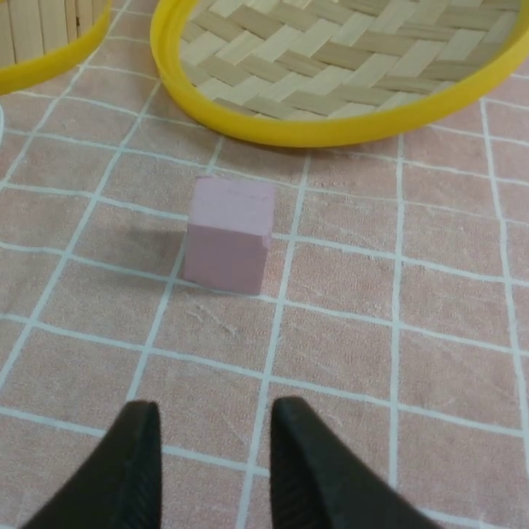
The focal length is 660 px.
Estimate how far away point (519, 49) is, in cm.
34.0
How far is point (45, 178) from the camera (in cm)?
33.2
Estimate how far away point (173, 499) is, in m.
0.22
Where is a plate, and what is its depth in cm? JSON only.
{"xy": [292, 72], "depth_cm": 39.0}
